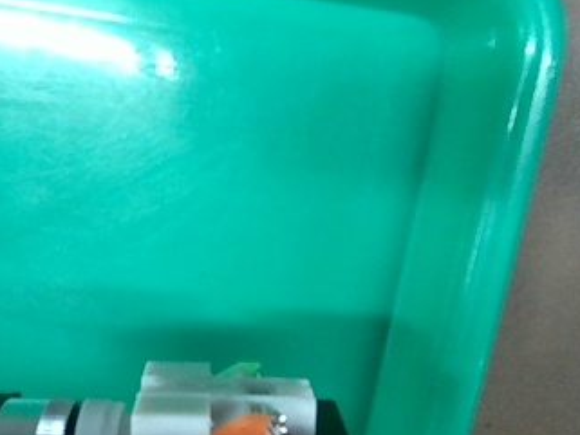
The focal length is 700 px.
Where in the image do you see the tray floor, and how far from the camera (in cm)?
[74, 204], 19.8 cm

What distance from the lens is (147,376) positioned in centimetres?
14.5

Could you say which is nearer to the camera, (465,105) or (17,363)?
(465,105)

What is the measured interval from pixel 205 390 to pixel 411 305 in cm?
7.7

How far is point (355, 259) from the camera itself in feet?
0.655

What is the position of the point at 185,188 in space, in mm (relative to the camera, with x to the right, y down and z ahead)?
(-30, -8, 196)

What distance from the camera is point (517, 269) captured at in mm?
202

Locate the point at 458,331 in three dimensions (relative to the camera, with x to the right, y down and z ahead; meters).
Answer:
(0.041, 0.028, 0.179)

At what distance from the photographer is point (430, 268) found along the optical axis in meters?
0.190

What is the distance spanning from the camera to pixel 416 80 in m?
0.190

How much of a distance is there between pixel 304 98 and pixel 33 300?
3.93 inches

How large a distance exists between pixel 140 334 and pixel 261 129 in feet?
0.232

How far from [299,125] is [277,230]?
0.098 ft

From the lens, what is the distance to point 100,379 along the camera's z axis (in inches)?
8.20

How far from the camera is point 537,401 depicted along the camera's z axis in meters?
0.209

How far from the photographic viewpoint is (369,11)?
0.186 metres

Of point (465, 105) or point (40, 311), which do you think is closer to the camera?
point (465, 105)
